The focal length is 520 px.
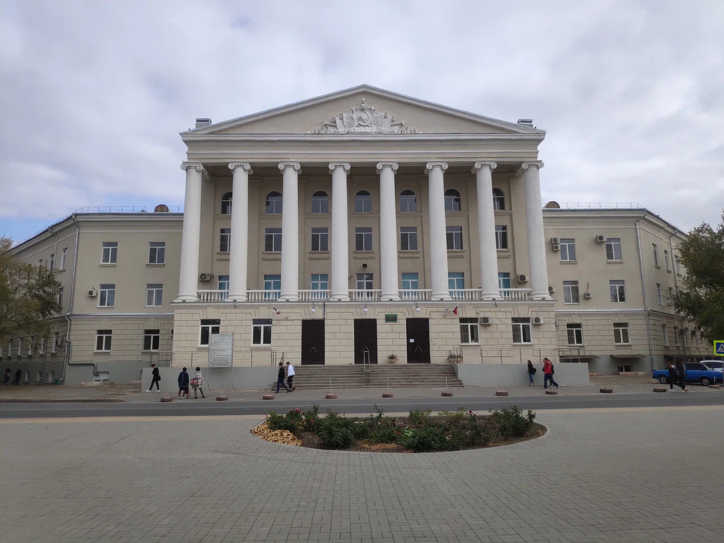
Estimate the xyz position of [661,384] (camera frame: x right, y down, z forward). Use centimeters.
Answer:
(1868, 707, 3244)

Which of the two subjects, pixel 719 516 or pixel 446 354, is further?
pixel 446 354

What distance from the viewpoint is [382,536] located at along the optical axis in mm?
6180

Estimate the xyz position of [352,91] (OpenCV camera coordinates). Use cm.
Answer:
(-67, -1294, 3734)

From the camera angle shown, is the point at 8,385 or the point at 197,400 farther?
the point at 8,385

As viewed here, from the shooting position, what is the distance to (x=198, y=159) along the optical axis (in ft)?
121

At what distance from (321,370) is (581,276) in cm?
2419

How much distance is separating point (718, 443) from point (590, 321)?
32.9 m

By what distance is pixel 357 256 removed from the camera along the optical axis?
39.5 metres

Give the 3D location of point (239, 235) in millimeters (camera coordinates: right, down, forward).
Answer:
(-8418, -2469, 35750)

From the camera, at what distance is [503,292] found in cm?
3791

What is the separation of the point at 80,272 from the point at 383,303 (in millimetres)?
25784

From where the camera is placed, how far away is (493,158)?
37.5 metres

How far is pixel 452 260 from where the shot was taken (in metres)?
39.7

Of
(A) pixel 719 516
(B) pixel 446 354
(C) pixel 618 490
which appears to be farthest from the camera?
(B) pixel 446 354

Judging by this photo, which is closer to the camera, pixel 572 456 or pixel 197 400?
pixel 572 456

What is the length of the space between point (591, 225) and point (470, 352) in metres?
18.2

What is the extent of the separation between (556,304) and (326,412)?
2955 cm

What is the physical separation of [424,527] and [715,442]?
908 centimetres

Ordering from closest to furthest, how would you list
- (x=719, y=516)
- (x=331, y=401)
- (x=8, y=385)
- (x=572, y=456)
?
(x=719, y=516), (x=572, y=456), (x=331, y=401), (x=8, y=385)

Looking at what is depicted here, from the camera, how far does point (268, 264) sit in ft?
129

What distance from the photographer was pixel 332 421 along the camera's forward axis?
39.5ft

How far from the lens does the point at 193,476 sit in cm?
925
